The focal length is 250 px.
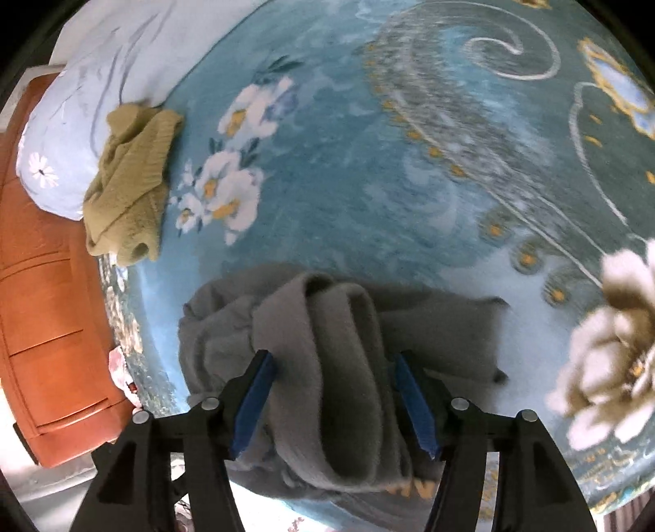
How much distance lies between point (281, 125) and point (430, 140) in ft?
0.38

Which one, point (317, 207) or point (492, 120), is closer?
point (492, 120)

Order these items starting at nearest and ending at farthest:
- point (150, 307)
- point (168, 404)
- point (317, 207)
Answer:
point (317, 207) < point (150, 307) < point (168, 404)

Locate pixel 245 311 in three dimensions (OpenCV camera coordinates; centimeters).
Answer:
(-5.6, 1.6, 16.1)

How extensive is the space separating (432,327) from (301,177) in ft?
0.43

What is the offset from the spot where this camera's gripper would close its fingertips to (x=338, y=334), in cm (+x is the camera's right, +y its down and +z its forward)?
(0.3, -1.5, -1.5)

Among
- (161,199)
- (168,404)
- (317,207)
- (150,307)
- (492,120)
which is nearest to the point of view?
(492,120)

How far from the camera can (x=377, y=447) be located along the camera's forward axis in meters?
0.10

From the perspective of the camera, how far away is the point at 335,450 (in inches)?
4.01

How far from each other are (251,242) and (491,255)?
178 millimetres

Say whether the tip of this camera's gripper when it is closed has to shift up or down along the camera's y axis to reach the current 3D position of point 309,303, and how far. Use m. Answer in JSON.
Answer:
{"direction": "up", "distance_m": 0.028}

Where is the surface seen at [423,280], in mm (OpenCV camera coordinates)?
(54, -4, 138)

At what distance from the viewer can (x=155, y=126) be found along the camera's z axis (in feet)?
0.73

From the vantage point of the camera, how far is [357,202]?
0.492 ft

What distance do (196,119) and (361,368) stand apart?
0.32m

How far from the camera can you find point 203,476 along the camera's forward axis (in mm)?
43

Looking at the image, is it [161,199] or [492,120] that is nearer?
[492,120]

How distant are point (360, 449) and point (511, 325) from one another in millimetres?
105

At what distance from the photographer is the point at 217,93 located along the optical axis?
0.20 m

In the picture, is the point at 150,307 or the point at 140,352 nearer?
the point at 150,307

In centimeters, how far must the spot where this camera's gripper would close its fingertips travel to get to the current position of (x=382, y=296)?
4.6

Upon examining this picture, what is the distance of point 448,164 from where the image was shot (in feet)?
0.38

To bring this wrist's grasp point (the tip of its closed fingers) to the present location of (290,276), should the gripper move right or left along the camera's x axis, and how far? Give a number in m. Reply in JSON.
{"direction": "left", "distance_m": 0.030}

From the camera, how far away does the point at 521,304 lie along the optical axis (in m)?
0.11

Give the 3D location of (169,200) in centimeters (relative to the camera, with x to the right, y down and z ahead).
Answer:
(-21.6, -11.6, 27.3)

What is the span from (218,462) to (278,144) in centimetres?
19.9

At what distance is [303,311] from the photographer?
117 millimetres
